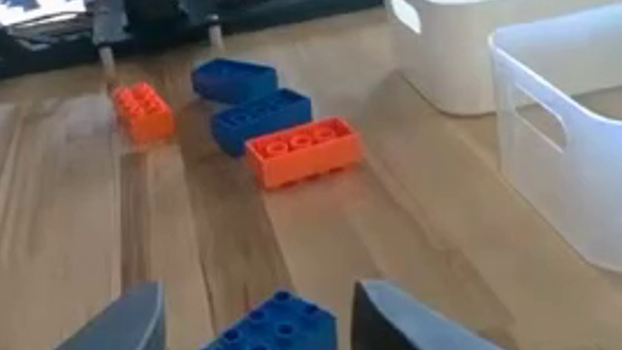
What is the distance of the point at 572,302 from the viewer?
358mm

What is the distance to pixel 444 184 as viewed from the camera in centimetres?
45.9

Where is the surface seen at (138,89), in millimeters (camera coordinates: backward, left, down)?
(-580, 137, -68)

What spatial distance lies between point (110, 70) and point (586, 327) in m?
0.487

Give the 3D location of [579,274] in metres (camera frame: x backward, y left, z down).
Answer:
(-0.376, -0.124, 0.047)

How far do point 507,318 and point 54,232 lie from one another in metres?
0.261

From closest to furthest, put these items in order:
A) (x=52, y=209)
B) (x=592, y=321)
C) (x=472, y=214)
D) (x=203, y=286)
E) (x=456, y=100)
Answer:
1. (x=592, y=321)
2. (x=203, y=286)
3. (x=472, y=214)
4. (x=52, y=209)
5. (x=456, y=100)

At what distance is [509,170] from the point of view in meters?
0.453

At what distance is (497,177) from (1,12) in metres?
0.726

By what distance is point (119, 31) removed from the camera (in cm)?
70.2

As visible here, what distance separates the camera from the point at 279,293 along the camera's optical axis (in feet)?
1.128

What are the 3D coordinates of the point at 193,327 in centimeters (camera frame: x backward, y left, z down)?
(-35.9, 5.7, 7.4)

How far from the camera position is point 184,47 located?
2.380 ft

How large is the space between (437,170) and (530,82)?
0.333 ft

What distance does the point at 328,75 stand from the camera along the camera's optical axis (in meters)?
0.624

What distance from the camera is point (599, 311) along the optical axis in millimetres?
352

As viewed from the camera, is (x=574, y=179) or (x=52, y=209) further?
(x=52, y=209)

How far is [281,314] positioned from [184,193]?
162mm

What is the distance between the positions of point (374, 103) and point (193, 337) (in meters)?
0.271

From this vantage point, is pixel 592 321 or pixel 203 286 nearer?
pixel 592 321

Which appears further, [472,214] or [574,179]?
[472,214]

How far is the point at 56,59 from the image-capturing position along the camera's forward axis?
2.334 ft

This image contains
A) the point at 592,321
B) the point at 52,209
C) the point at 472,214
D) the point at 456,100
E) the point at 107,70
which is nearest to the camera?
the point at 592,321
